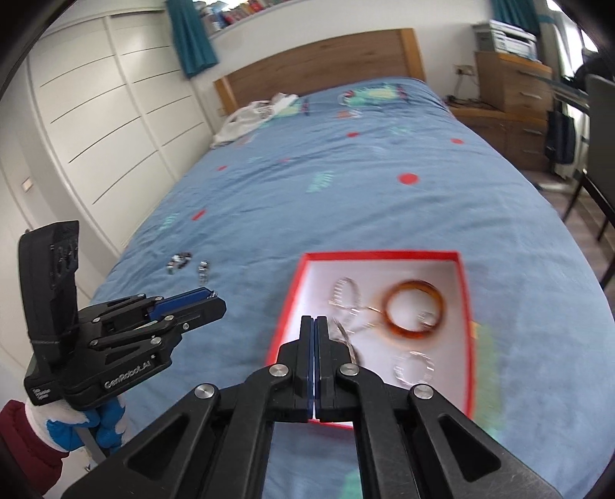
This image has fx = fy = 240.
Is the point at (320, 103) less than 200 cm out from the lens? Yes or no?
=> Yes
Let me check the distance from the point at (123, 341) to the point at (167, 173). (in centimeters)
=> 168.2 cm or so.
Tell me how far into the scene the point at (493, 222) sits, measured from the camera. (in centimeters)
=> Somewhere near 29.3 cm.
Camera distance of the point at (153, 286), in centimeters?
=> 44.9 cm, roughly.
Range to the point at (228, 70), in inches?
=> Somewhere near 53.0 in.
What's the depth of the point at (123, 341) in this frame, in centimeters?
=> 10.2 cm, roughly.
